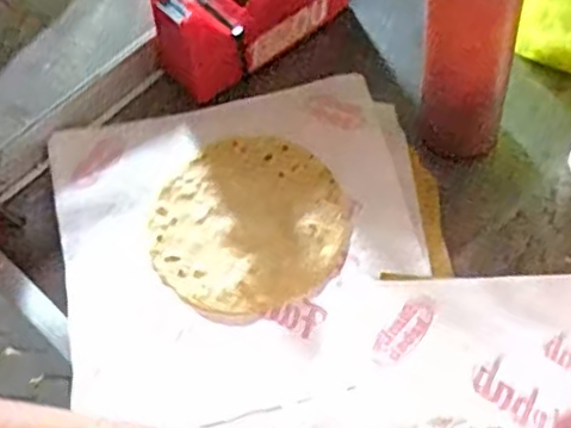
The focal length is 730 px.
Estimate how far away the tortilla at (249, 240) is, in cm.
53.5
